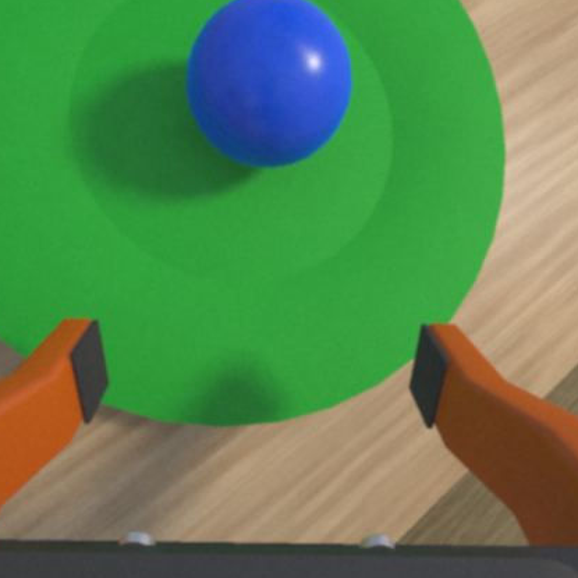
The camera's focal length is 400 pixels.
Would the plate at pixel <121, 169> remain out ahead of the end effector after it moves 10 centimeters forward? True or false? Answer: false
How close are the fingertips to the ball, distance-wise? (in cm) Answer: 7.8
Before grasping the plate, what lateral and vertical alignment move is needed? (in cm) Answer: 5.3 to the left and 3.9 up
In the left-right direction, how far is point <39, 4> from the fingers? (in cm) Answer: 8.3 to the left
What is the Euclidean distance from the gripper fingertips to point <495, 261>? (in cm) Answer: 13.5
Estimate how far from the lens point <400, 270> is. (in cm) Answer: 16.4
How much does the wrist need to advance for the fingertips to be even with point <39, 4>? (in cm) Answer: 7.9
